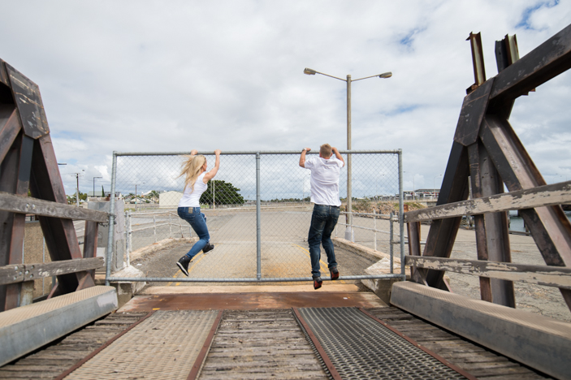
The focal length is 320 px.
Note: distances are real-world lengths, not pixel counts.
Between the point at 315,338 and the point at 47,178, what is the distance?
3.51m

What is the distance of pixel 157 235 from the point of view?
61.6 feet

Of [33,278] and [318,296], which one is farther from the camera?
[318,296]

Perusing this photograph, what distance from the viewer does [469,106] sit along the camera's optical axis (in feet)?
12.5

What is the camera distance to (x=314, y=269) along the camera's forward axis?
15.0 ft

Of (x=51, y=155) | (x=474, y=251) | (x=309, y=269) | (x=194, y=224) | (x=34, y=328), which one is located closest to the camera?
(x=34, y=328)

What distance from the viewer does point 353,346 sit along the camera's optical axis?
122 inches

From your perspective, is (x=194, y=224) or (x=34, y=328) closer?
(x=34, y=328)

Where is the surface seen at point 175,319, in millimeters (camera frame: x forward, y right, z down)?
(3803, -1357, 1586)

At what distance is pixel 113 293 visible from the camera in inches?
161

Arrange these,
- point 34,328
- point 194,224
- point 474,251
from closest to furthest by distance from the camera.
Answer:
point 34,328
point 194,224
point 474,251

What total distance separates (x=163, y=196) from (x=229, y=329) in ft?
13.3

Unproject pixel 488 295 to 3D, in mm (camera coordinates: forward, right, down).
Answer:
(3482, 2114, 1109)

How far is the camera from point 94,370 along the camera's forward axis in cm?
248

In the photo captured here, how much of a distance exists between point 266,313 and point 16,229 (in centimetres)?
292

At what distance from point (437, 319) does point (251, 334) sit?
204cm

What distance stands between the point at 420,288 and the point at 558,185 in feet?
6.68

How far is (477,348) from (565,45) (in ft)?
8.75

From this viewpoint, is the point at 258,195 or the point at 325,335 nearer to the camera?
the point at 325,335

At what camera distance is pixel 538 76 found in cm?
308

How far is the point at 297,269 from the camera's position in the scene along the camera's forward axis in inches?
328

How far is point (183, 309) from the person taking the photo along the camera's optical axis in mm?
4172

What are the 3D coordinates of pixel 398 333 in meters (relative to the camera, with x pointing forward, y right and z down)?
(3.43, 1.18, 1.52)
